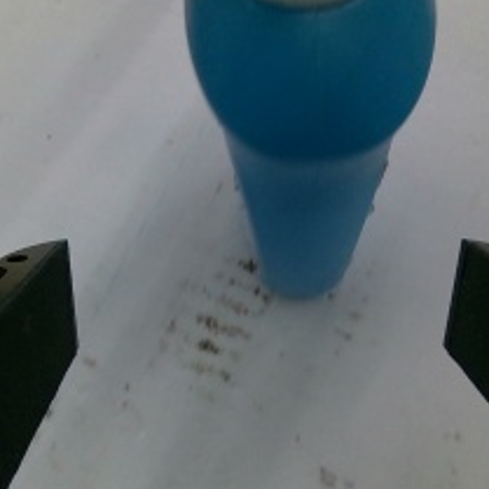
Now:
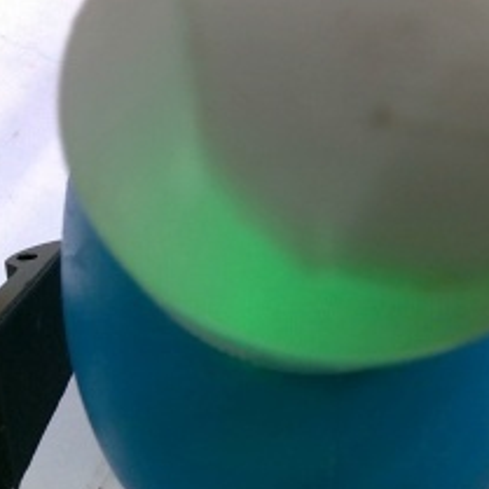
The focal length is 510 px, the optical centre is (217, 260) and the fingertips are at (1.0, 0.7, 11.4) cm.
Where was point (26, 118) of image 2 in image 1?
[106, 42]
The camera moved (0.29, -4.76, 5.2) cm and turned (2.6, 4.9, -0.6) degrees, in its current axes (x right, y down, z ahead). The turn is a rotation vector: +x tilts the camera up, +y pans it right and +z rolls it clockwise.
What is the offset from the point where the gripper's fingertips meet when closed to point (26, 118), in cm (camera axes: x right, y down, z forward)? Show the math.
Match in image 1: (106, 42)
Lens distortion: small
Corrected for the turn = (106, 42) rotated by (-2.6, -4.9, 0.6) degrees = (64, 63)
Parallax in y = 63 - 118 = -55 px
Pixels from centre = 63 - 260 = -197 px
Depth = (focal length * move down - pixels from centre * move ahead) / parallax = (510 * (-4.76) - (-197) * 5.2) / (-55) = (-2427.6 - (-1024.4)) / (-55) = -1403.2 / (-55) = 25.5 cm
Right of the camera = (x - centre x) * depth / focal length = (26 - 217) * 25.5 / 510 = -9.6 cm
Down from the camera = (y - centre y) * depth / focal length = (118 - 260) * 25.5 / 510 = -7.1 cm
Offset = (right, down, depth) - fingertips = (-9.6, -7.1, 25.5) - (1.0, 0.7, 11.4) = (-10.6, -7.8, 14.1) cm
Is that point where the fingertips would close? no
